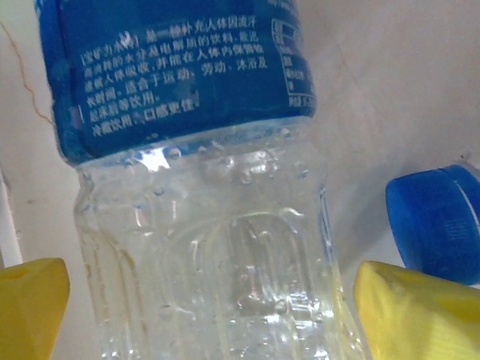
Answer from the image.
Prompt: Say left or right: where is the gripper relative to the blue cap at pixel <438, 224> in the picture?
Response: left

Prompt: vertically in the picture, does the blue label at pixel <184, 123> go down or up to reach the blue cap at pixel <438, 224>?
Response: down

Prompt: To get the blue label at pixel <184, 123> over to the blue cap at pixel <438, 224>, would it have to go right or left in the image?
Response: right

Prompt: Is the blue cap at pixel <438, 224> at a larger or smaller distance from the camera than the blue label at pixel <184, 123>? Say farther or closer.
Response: farther

